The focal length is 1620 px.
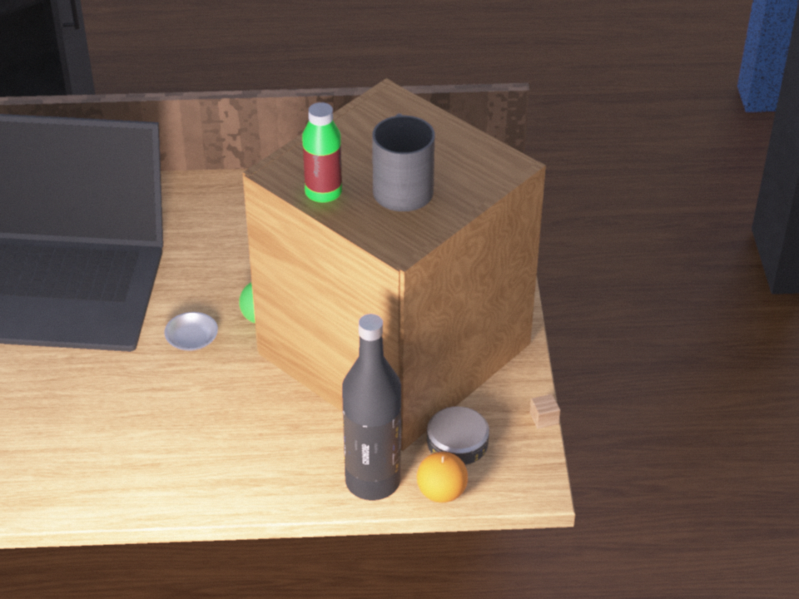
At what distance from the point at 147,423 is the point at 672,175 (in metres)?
2.030

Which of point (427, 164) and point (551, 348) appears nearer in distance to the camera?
point (427, 164)

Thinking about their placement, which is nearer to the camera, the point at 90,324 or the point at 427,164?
the point at 427,164

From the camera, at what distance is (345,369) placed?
2228 mm

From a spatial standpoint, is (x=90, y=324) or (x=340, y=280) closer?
(x=340, y=280)

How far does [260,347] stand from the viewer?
236.5cm

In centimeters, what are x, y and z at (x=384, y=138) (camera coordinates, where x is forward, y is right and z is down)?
(209.5, -1.9, -20.8)

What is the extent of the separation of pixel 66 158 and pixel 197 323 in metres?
0.331

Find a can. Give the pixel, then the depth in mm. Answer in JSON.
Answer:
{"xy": [459, 433], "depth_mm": 2223}

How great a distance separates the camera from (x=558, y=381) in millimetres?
3477

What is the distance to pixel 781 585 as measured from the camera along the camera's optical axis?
3097 mm

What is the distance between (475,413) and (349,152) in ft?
1.315

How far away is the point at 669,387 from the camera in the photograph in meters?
3.466

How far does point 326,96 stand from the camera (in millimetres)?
2589

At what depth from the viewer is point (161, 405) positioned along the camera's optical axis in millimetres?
2306

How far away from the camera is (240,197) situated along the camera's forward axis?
263.2 centimetres

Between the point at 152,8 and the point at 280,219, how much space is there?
250.2cm

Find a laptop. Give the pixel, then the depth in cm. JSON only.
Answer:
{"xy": [78, 230], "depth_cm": 252.6}

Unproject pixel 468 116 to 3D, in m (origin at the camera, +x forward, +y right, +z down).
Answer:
(2.632, 0.111, -0.296)
